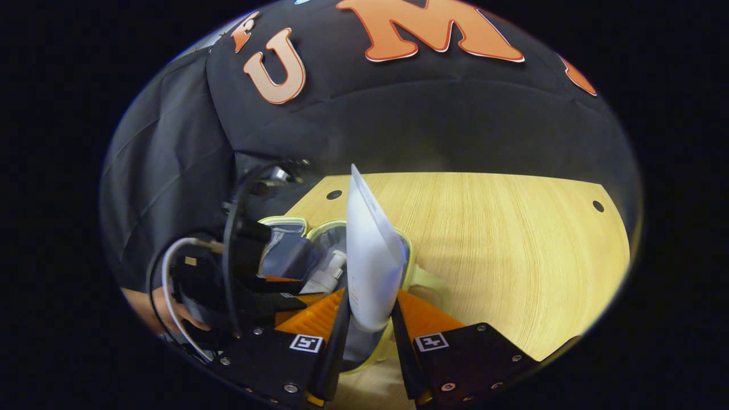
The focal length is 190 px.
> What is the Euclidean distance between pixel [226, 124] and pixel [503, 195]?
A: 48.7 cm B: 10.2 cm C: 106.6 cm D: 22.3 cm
C: 106.6 cm
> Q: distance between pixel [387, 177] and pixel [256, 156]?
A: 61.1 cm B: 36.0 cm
A: 61.1 cm
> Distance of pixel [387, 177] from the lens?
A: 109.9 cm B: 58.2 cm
B: 58.2 cm
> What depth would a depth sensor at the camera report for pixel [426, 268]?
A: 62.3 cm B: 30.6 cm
B: 30.6 cm
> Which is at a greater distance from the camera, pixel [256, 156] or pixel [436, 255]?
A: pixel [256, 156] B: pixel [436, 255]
A: pixel [256, 156]
